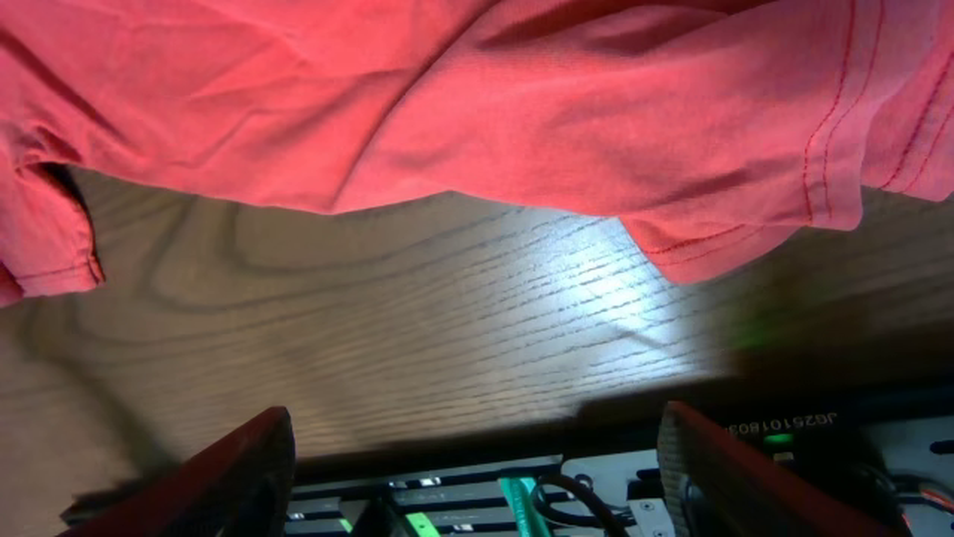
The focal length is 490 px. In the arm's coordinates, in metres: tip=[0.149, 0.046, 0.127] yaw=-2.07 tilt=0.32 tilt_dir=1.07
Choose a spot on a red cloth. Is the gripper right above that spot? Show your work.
Red cloth: at (701, 118)
Spot straight below the gripper: (573, 218)
Offset right in the image: about 0.044 m
Offset up in the image: about 0.048 m
Image right, in the arm's axes = (cos(yaw), sin(yaw)) = (cos(-2.07), sin(-2.07)) = (-0.479, -0.878)
Image up, in the arm's axes = (-sin(yaw), cos(yaw)) = (0.878, -0.479)
Move = offset right * image right + offset up * image up = 0.044 * (-0.479, -0.878) + 0.048 * (0.878, -0.479) = (0.021, -0.062) m
Target = tip + move = (0.149, 0.046) + (0.021, -0.062) = (0.170, -0.016) m
Length of the move = sqrt(0.021^2 + (-0.062)^2) = 0.065 m
Lined up (within 0.02 m)? 0.065 >= 0.02, so no
